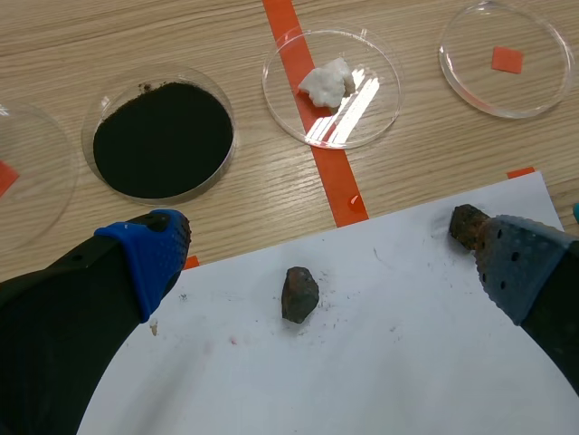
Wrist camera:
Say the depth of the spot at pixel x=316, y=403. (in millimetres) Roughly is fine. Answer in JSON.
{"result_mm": 185}
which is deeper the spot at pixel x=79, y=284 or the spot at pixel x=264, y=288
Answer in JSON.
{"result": "spot at pixel x=264, y=288"}
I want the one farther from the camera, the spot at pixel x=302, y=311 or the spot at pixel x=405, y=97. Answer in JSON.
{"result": "spot at pixel x=405, y=97"}
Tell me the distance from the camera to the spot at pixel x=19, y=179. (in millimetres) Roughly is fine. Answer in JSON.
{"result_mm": 206}
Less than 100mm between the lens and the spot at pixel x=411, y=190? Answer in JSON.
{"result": false}
